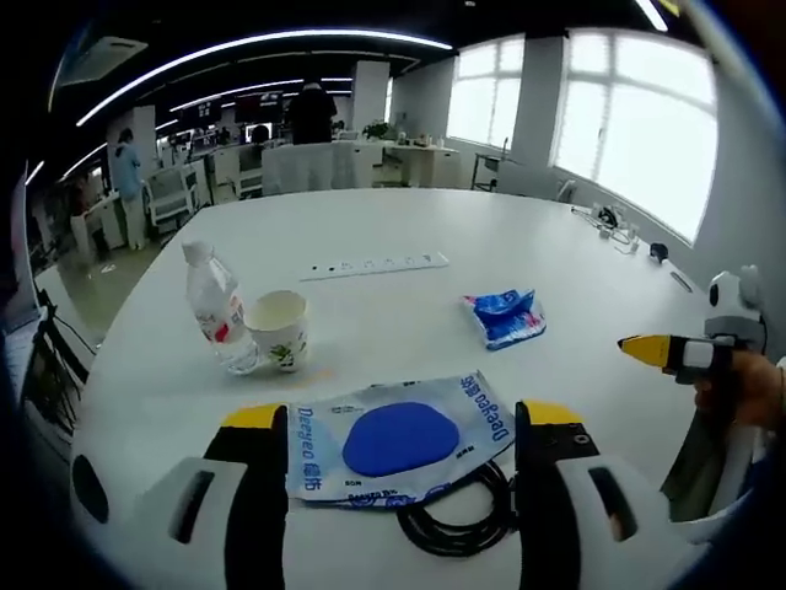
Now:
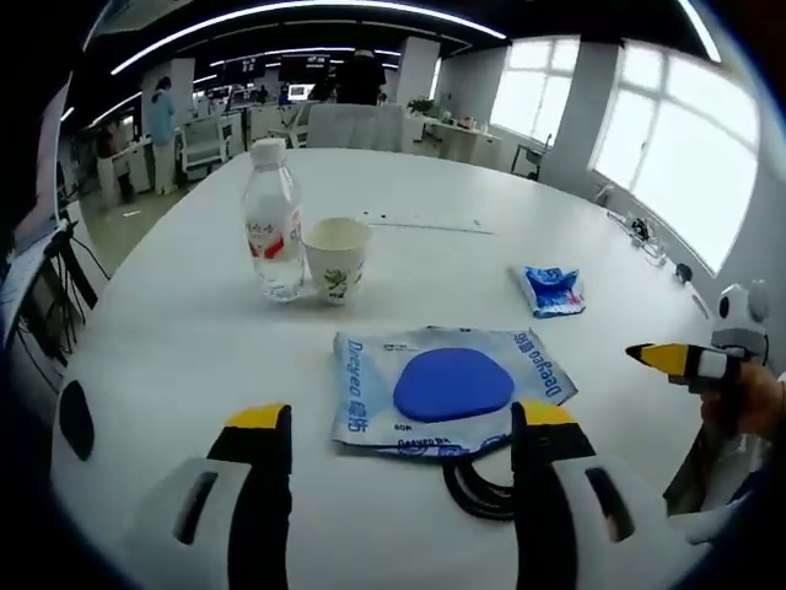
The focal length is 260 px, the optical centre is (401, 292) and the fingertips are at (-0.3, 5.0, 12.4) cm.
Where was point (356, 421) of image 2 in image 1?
[312, 480]
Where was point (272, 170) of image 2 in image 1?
[204, 263]
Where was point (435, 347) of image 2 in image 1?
[380, 404]
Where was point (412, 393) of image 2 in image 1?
[359, 452]
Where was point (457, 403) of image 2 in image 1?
[403, 457]
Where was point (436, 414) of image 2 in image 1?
[383, 469]
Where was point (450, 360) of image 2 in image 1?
[395, 416]
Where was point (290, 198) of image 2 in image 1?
[225, 287]
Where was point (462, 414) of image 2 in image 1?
[408, 467]
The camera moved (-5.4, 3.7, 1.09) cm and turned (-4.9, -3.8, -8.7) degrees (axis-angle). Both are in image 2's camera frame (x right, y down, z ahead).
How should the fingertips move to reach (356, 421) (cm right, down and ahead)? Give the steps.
Match in image 1: (312, 480)
Lens distortion: too large to triangulate
Depth by eye ≈ 17.7 cm
Right of the camera ≈ -3.4 cm
Down from the camera ≈ 9.7 cm
Offset = (right, down, depth) − fingertips = (-3.4, 9.7, 17.7) − (-0.3, 5.0, 12.4) = (-3.1, 4.7, 5.3) cm
Would closing now pinch that exact spot? no
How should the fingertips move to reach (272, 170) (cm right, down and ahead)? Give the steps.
Match in image 1: (204, 263)
Lens distortion: too large to triangulate
Depth by eye ≈ 18.7 cm
Right of the camera ≈ -11.2 cm
Down from the camera ≈ -10.6 cm
Offset = (right, down, depth) − fingertips = (-11.2, -10.6, 18.7) − (-0.3, 5.0, 12.4) = (-10.9, -15.6, 6.3) cm
Would closing now pinch that exact spot? no
